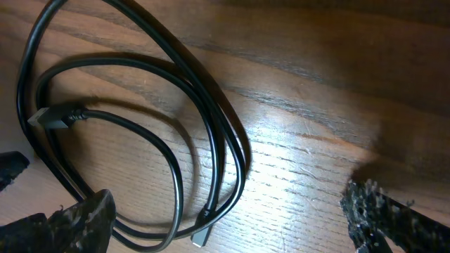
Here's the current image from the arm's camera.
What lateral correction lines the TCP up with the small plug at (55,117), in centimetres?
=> Left: 9.3 cm.
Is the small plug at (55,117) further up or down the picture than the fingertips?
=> Up.
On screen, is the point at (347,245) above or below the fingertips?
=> Below.
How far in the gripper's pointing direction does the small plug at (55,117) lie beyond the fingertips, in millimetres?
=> 43 mm.
